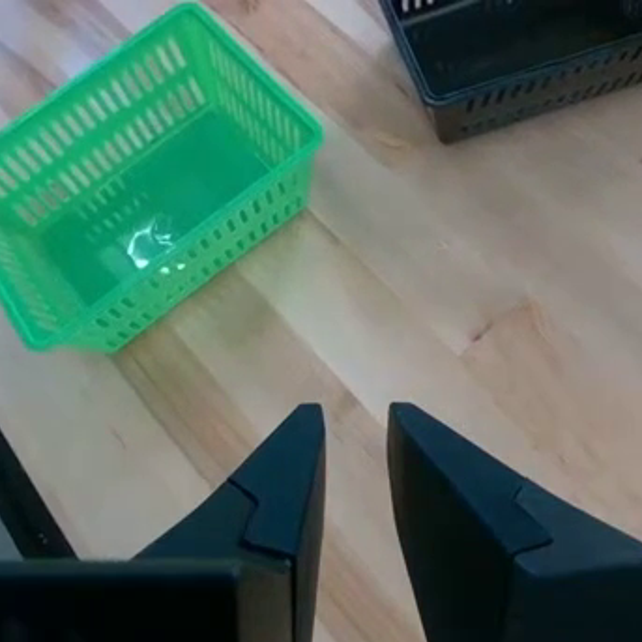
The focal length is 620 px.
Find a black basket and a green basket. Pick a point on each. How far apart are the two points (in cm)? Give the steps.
Black basket: pixel (624, 49), depth ≈ 26.4 cm
Green basket: pixel (141, 178), depth ≈ 33.5 cm
Difference in the image plane ≈ 23.2 cm
Depth difference = 33.5 − 26.4 = 7.1 cm
Straight-line distance = √(difference in the image plane² + depth difference²) = √(23.2² + 7.1²) = 24.3 cm
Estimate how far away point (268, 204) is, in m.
0.276
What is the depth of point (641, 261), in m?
0.276
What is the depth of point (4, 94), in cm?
37.8
